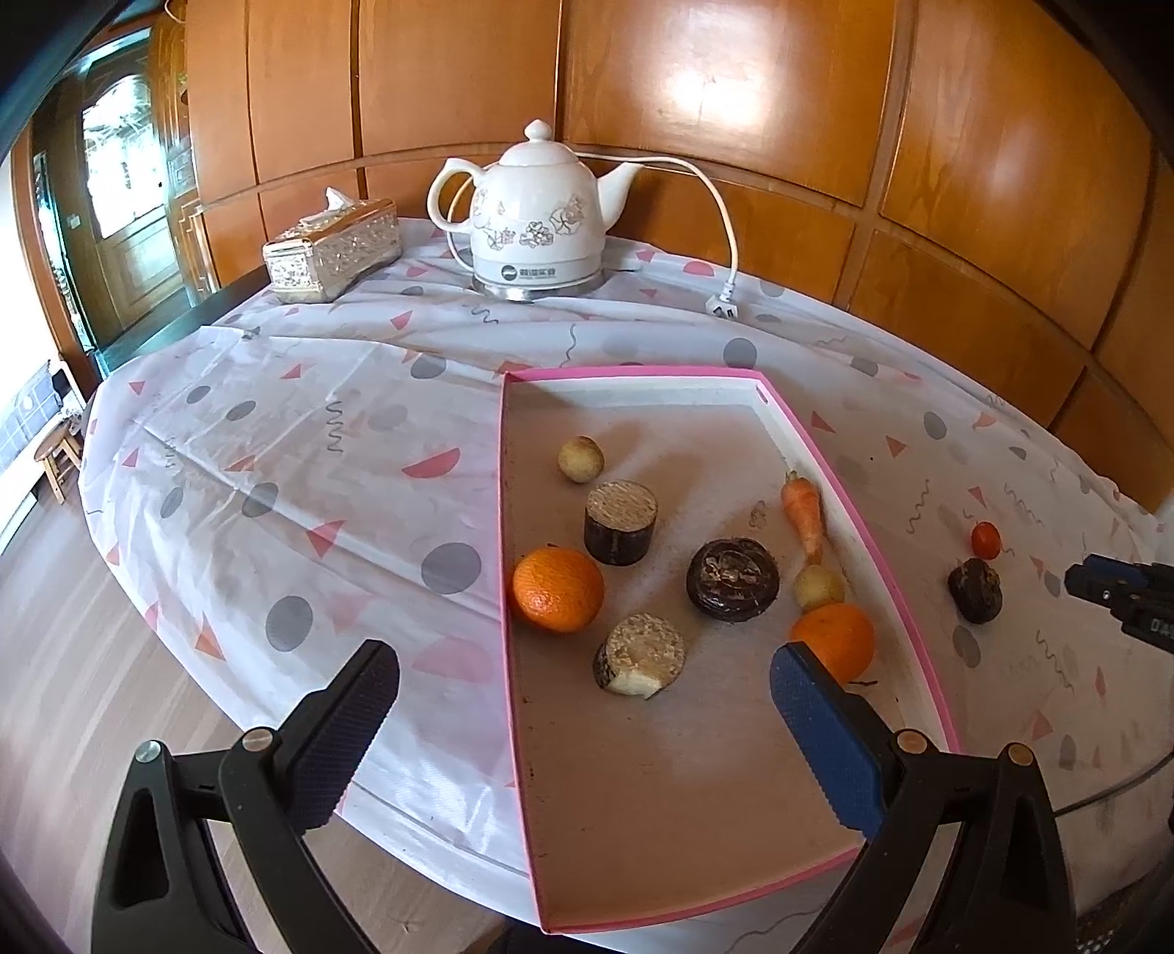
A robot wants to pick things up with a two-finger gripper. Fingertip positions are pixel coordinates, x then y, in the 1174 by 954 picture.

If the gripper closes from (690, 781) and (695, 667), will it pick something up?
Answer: No

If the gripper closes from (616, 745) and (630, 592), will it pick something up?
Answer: Yes

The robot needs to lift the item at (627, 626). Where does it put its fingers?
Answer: [[546, 661], [721, 664]]

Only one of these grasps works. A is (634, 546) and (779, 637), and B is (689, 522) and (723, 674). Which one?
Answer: B

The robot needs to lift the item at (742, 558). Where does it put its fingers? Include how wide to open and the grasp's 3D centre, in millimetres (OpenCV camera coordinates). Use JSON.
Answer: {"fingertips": [[670, 557], [784, 622]], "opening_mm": 66, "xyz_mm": [70, 38, 211]}

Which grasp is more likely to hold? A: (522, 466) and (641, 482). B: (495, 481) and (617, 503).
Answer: A

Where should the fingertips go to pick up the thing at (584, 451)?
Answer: [[542, 472], [620, 476]]

